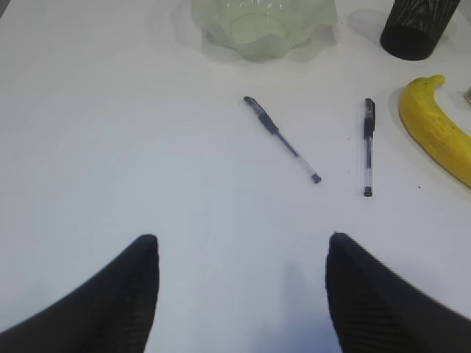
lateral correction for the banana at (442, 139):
Right.
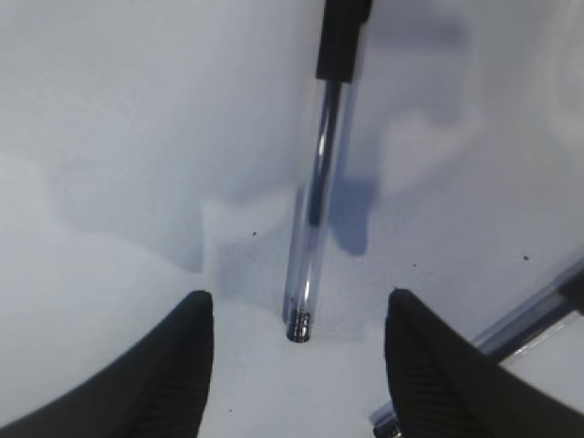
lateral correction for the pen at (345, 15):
Right.
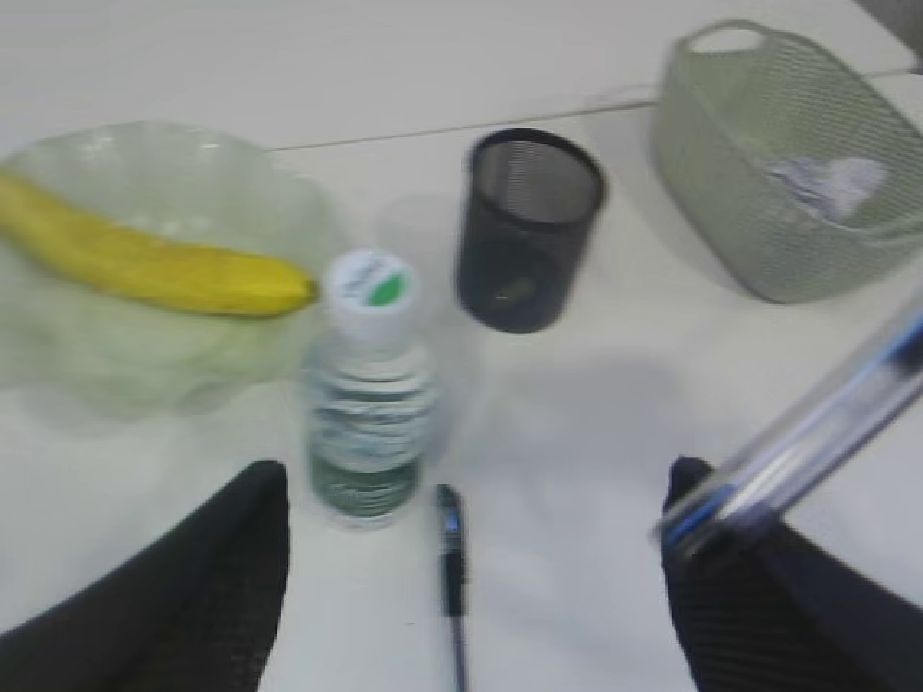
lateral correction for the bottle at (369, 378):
Left.
